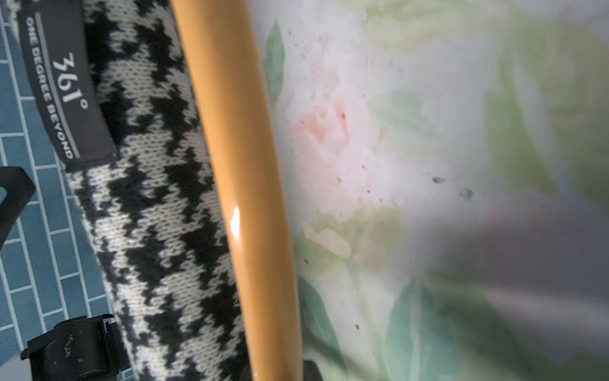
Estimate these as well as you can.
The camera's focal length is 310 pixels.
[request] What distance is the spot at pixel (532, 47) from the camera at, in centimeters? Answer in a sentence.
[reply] The distance between the lens and the spot at pixel (532, 47) is 7.6 cm.
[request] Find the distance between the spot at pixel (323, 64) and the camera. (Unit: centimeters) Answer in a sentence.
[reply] In this image, the depth of the spot at pixel (323, 64) is roughly 12.2 cm.
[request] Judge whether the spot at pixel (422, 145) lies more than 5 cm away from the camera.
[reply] Yes.
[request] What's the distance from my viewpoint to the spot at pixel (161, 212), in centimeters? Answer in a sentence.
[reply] The spot at pixel (161, 212) appears at a camera distance of 11.0 cm.
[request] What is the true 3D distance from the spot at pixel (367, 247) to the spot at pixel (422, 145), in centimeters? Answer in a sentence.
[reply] The distance of the spot at pixel (367, 247) from the spot at pixel (422, 145) is about 4.2 cm.
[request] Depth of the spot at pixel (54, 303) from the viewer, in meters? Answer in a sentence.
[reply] From the lens, the spot at pixel (54, 303) is about 0.590 m away.
